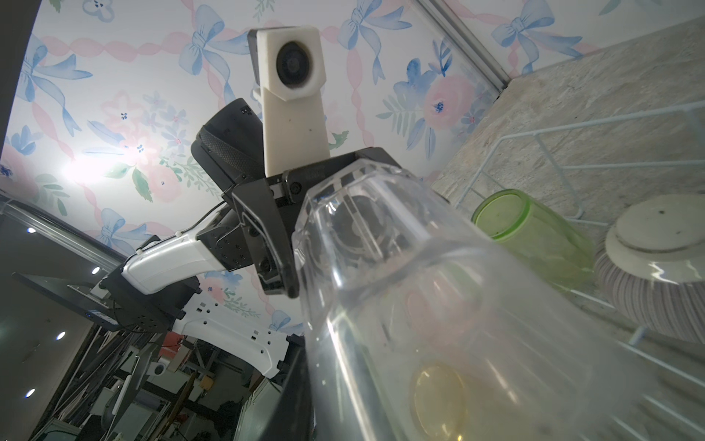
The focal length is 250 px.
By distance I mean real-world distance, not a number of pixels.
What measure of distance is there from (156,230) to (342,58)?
26.46 inches

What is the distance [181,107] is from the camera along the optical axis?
61.1 cm

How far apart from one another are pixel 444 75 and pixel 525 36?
0.581ft

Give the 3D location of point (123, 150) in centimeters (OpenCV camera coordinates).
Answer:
(-53.3, -16.7, 62.8)

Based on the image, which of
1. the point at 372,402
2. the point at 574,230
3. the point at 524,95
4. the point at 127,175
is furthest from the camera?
the point at 127,175

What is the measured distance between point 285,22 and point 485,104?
22.14 inches

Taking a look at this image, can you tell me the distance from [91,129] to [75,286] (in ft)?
1.26

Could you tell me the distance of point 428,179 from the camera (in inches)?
28.69

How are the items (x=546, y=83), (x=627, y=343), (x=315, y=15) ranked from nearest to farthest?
1. (x=627, y=343)
2. (x=546, y=83)
3. (x=315, y=15)

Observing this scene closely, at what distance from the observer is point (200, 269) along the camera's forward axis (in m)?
0.33

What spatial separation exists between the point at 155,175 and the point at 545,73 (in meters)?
0.93

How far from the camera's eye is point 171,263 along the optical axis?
1.108 feet

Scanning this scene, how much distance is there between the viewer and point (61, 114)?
0.59 meters

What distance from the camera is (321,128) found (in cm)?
12.3

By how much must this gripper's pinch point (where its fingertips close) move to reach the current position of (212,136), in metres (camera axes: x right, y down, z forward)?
(-0.101, -0.117, 0.115)

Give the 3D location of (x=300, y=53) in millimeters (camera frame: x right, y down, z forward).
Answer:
(-16, -77, 122)

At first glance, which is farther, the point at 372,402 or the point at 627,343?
the point at 627,343

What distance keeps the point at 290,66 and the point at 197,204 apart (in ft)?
2.18

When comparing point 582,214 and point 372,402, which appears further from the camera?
point 582,214

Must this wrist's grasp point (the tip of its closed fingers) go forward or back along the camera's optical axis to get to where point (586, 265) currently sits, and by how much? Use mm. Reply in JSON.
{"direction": "forward", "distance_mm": 144}

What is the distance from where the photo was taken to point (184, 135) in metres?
0.63

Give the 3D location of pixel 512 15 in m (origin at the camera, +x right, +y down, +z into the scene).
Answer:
(0.367, -0.393, 0.507)

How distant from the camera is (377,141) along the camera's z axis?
0.69 metres

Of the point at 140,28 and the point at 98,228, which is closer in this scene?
the point at 140,28

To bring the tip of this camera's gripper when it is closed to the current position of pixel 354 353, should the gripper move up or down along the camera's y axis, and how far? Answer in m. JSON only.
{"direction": "up", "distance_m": 0.025}

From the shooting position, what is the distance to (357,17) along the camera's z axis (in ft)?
2.00

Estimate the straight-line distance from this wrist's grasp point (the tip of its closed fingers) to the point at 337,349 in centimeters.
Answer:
4.9
